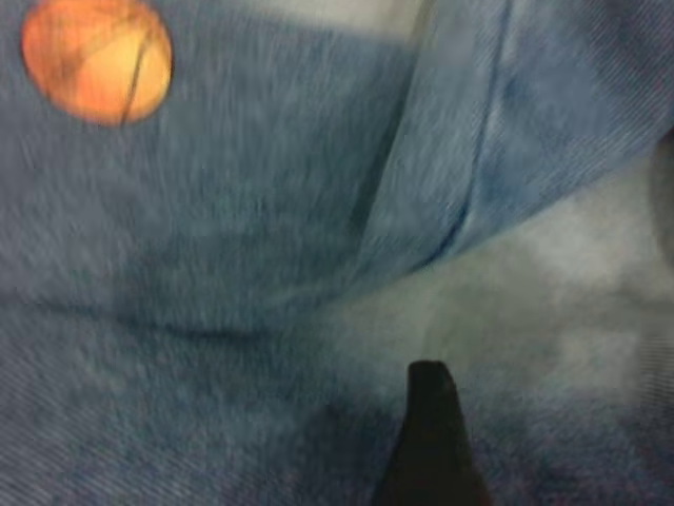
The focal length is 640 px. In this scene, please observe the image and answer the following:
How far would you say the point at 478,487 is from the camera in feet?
0.27

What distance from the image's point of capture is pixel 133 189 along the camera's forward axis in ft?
0.51

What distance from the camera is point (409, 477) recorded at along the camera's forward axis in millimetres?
88

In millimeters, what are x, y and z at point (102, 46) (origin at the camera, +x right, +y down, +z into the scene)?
(-57, -51, 155)

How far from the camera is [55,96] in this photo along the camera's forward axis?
15.5 cm

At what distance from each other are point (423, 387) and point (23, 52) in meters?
0.12

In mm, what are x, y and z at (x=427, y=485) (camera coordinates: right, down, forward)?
(11, 30, 85)

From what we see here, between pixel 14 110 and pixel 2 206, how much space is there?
0.076 ft

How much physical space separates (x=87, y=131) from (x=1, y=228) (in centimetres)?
3.0

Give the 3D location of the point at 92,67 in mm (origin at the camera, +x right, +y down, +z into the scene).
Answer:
(-60, -46, 155)

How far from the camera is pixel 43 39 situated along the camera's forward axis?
155 mm

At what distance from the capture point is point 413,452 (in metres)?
0.09

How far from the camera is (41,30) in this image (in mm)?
155

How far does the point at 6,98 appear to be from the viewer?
6.01 inches

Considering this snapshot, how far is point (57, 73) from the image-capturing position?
0.15 metres

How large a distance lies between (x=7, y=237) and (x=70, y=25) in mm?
52
